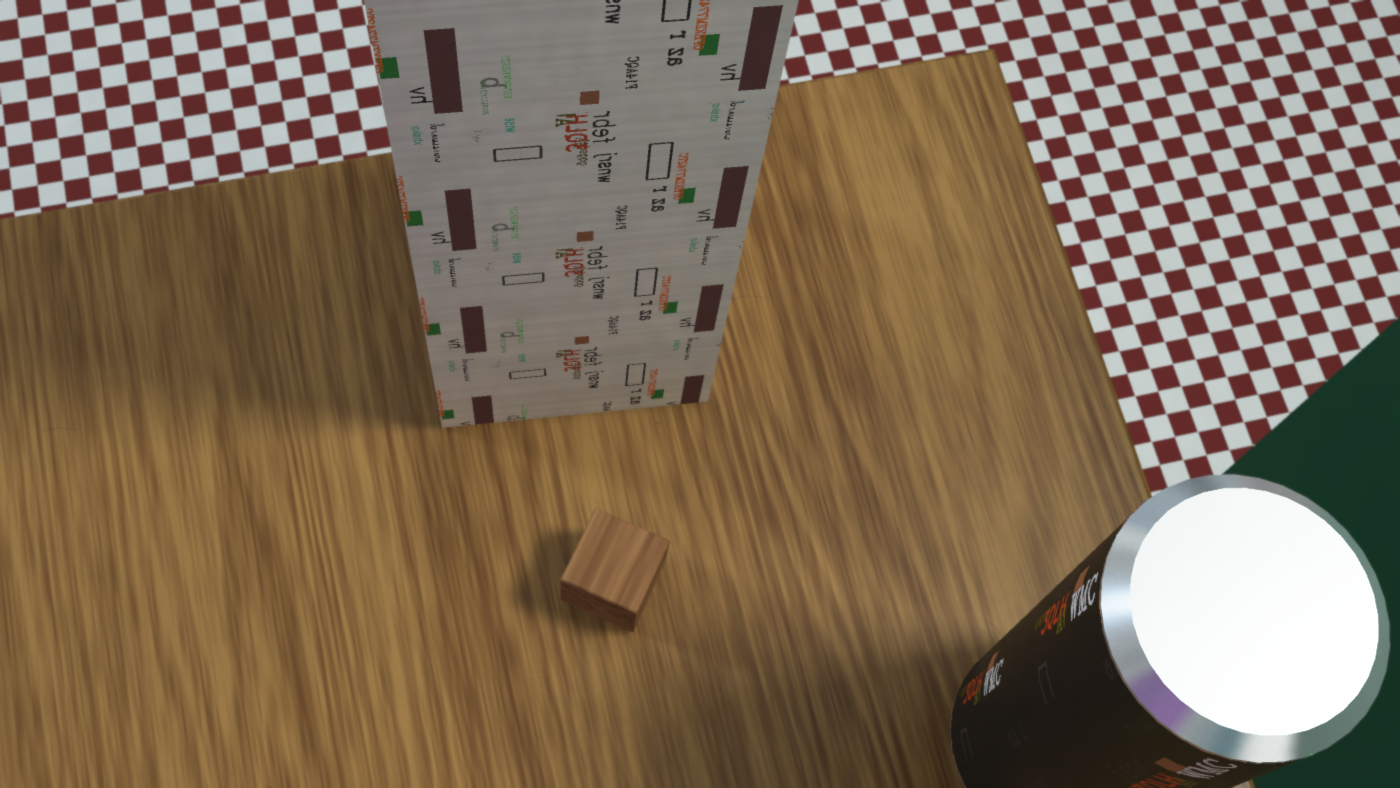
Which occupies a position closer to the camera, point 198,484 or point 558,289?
point 558,289

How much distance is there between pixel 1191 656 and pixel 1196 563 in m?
0.017

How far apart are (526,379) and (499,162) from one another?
109 mm

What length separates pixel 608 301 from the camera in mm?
382

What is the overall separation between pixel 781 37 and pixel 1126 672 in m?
0.126

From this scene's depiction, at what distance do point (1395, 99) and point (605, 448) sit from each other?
4.446 feet

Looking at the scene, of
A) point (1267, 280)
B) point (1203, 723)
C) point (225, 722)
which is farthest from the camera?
point (1267, 280)

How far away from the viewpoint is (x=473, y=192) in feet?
1.070

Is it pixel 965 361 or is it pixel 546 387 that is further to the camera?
pixel 965 361

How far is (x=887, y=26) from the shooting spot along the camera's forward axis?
1.568 m

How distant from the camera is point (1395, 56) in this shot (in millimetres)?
1600

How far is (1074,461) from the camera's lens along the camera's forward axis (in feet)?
1.486

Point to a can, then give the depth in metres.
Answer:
(1183, 650), 0.297 metres

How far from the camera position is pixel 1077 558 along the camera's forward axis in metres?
0.443

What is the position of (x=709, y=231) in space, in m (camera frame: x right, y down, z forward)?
(0.002, -0.034, 0.356)

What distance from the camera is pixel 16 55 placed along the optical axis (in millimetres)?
1486

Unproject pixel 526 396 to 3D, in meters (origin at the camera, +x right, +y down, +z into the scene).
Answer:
(-0.044, 0.001, 0.429)

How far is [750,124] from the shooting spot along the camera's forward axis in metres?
0.316
